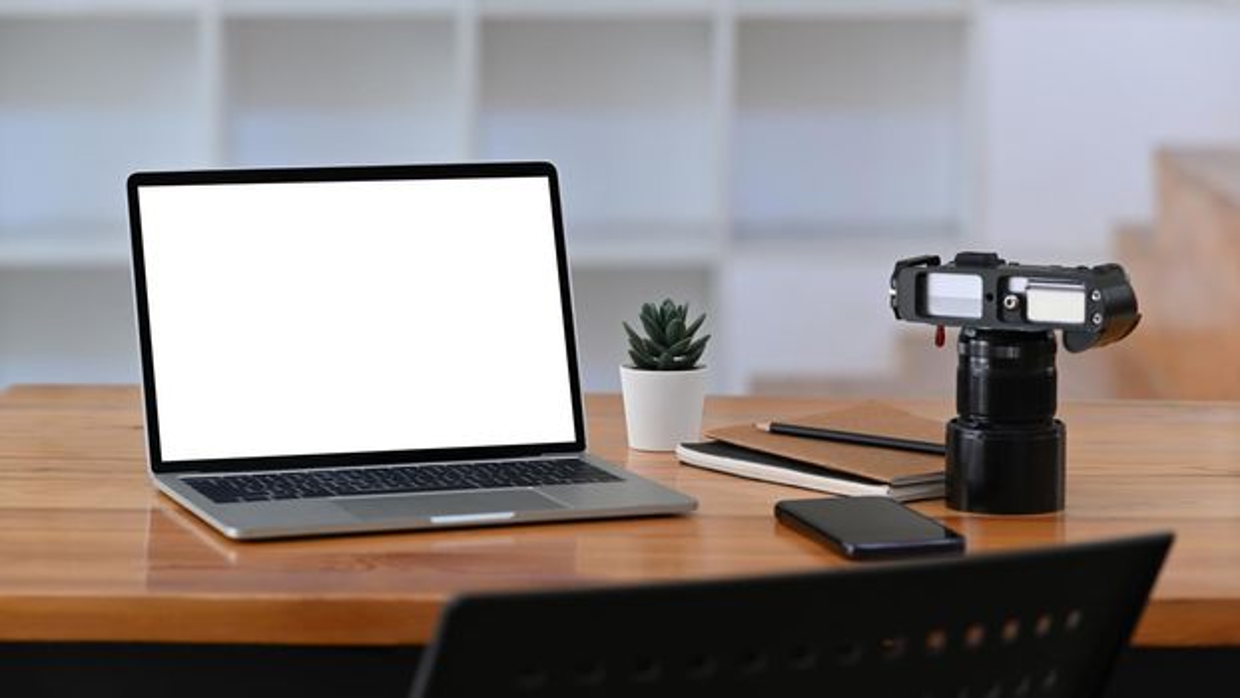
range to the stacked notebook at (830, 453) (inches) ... 80.2
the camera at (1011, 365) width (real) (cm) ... 14.0
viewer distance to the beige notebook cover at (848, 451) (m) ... 2.047
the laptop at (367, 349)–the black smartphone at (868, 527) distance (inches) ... 14.9
